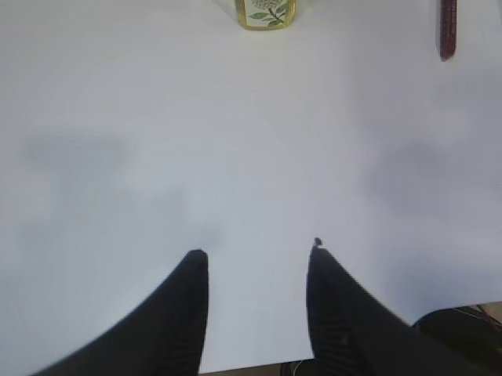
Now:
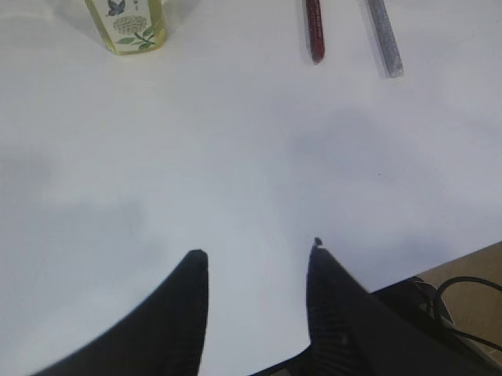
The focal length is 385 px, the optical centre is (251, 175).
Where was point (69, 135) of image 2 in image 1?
[192, 98]
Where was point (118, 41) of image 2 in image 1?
[252, 15]
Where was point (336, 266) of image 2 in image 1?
on the gripper
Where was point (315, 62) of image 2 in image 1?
[443, 58]
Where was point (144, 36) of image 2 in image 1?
[277, 13]
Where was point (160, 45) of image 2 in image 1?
[288, 24]
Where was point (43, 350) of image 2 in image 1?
[141, 286]
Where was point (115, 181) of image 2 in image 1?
[226, 146]
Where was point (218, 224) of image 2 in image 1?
[317, 204]
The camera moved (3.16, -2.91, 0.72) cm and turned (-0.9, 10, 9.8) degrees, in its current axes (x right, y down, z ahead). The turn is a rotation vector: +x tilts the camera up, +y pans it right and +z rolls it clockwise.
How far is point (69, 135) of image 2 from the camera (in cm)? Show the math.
In image 1: (192, 98)
Lens distortion: small
With the camera's turn undone = (192, 98) rotated by (0.9, -10, -9.8) degrees = (107, 106)
Disparity in x = 107 − 69 = 38 px
Pixels from centre = 107 − 251 = -144 px
Depth = (focal length × move right − pixels from centre × move ahead) / disparity = (385 × 3.16 − (-144) × 0.72) / 38 = (1216.6 − (-103.68)) / 38 = 1320.28 / 38 = 34.7 cm
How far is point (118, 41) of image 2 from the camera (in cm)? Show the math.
In image 1: (252, 15)
Lens distortion: small
With the camera's turn undone = (252, 15) rotated by (0.9, -10, -9.8) degrees = (155, 12)
Disparity in x = 155 − 118 = 37 px
Pixels from centre = 155 − 251 = -96 px
Depth = (focal length × move right − pixels from centre × move ahead) / disparity = (385 × 3.16 − (-96) × 0.72) / 37 = (1216.6 − (-69.12)) / 37 = 1285.72 / 37 = 34.7 cm
